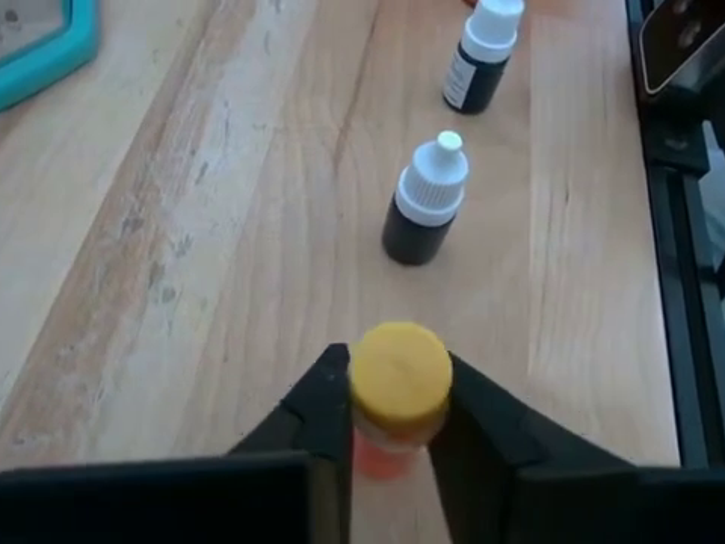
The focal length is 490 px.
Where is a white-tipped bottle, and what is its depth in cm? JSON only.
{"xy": [428, 197], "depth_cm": 12.6}
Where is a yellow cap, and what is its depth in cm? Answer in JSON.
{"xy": [402, 360], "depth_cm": 8.4}
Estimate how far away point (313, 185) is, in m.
0.17
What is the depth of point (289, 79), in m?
0.19
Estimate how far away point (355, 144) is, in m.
0.17
